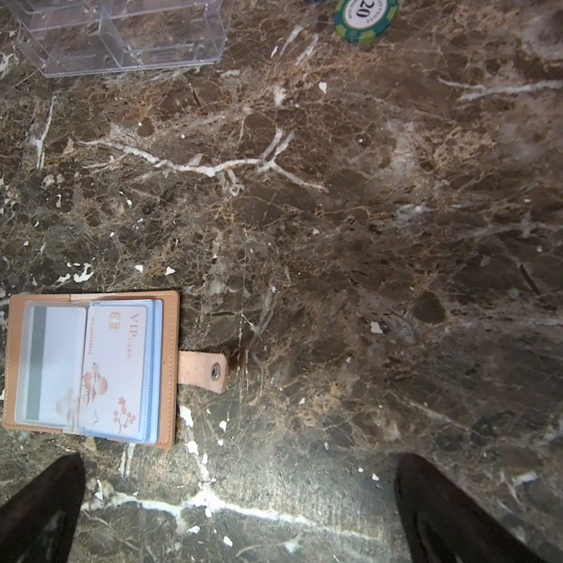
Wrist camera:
Input: left/right distance from the fingertips to the white credit card at (110, 390)
Output: To line the gripper up with the white credit card at (110, 390), it needs to move 0.091 m left.
Input: Determine the axial distance between the fingertips and the white credit card at (110, 390).
Output: The forward offset of the white credit card at (110, 390) from the gripper's fingertips along the gripper's axis is 0.118 m.
